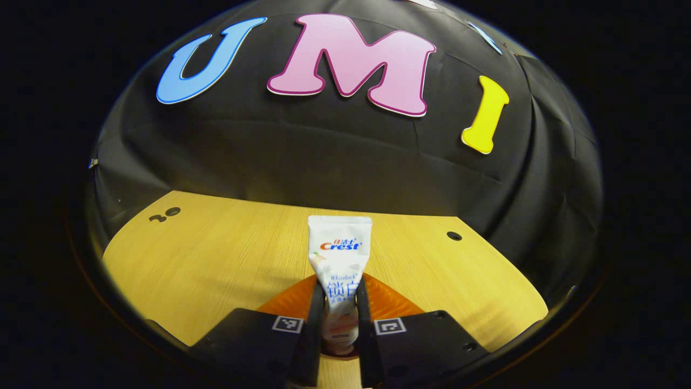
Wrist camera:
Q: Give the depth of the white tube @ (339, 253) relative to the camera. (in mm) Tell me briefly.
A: From the lens, the white tube @ (339, 253) is about 124 millimetres away.
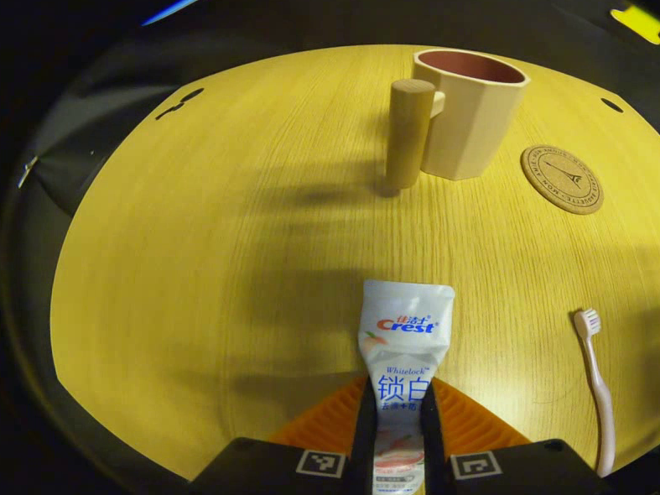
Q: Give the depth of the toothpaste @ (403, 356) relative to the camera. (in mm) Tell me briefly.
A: From the lens, the toothpaste @ (403, 356) is about 120 millimetres away.
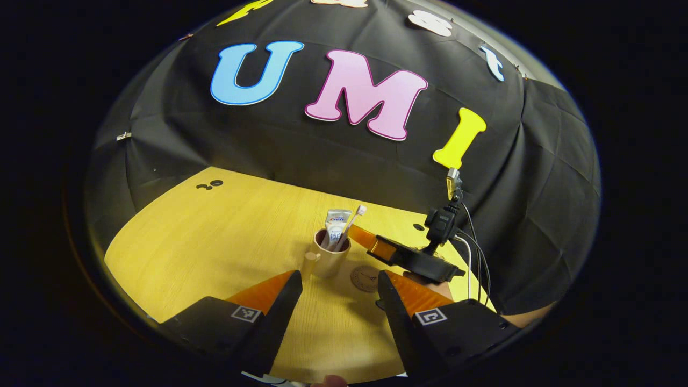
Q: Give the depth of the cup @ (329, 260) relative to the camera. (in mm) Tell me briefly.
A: From the lens, the cup @ (329, 260) is about 328 millimetres away.
